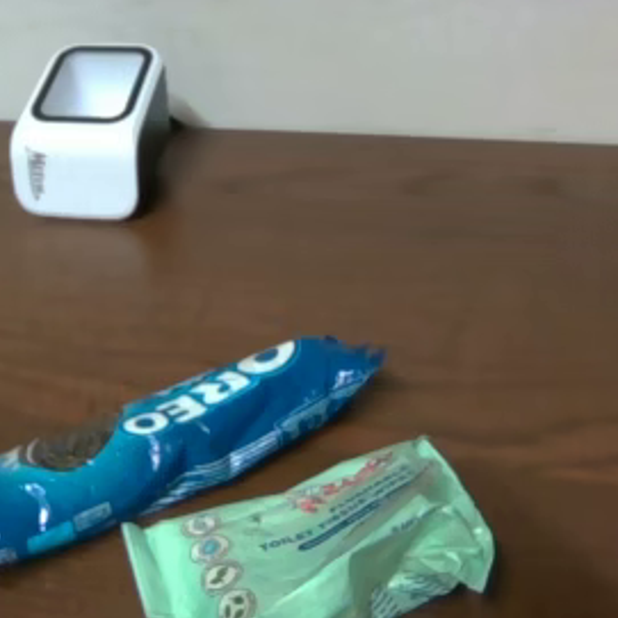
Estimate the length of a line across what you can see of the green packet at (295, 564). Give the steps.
Actual size ≈ 11.6 cm
Edge pixels: (142, 610), (476, 510)
Size in the image = √((476 - 142)² + (610 - 510)²) = 349 px
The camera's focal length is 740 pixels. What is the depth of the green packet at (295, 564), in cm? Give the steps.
Depth = focal length × actual size / size in the image = 740 × 11.6 / 349 = 24.6 cm
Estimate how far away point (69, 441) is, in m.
0.29
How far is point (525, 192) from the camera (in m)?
0.51
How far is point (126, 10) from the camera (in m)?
0.59
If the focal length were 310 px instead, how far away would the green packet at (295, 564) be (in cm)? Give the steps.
Depth = focal length × actual size / size in the image = 310 × 11.6 / 349 = 10.3 cm
